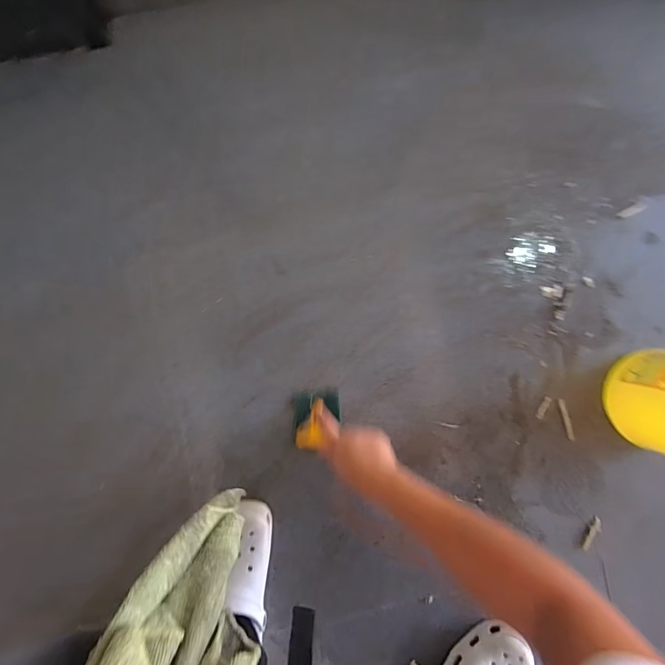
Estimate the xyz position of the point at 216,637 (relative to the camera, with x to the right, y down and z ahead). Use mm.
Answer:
(-88, 230, 284)

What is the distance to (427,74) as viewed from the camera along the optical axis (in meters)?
0.60

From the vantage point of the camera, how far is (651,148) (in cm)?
58.9

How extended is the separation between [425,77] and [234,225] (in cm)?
38.8

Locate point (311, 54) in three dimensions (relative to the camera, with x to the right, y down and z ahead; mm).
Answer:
(-34, -446, 602)

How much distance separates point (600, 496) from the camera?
596 millimetres

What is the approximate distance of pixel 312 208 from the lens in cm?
58.6

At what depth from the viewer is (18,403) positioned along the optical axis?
0.90 meters

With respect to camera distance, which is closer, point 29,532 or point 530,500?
point 530,500

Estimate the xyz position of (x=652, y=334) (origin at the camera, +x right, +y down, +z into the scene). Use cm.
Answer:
(50.2, 0.3, 59.0)

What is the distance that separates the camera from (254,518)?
53.6cm

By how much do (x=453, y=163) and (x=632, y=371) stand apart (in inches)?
16.30

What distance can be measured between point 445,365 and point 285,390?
0.25 metres

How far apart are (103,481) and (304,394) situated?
1.083 ft

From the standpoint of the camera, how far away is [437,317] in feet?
1.94

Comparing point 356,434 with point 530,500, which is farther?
point 530,500

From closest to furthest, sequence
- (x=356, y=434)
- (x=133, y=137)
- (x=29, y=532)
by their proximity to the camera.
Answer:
(x=356, y=434), (x=133, y=137), (x=29, y=532)

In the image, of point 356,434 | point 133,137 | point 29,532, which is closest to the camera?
point 356,434

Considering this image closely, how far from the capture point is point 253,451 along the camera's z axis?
0.58 metres

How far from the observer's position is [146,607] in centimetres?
25.3

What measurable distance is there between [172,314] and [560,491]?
0.67 metres

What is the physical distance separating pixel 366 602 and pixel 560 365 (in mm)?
482
